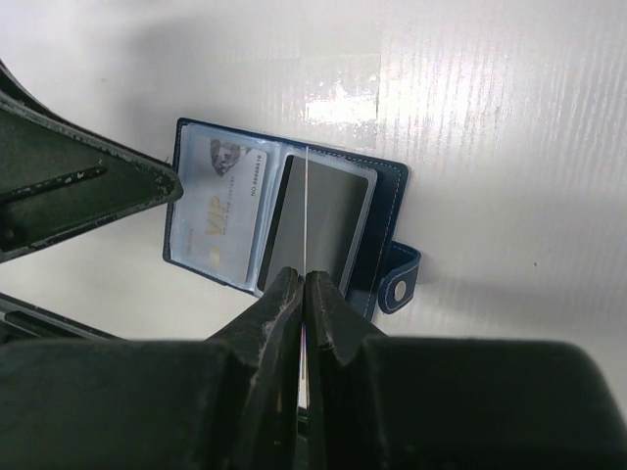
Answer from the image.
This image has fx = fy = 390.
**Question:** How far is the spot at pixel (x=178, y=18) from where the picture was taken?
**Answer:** Approx. 24.7 cm.

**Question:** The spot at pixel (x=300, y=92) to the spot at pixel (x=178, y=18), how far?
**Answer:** Approx. 10.3 cm.

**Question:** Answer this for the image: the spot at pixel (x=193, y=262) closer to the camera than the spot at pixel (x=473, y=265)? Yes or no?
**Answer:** No.

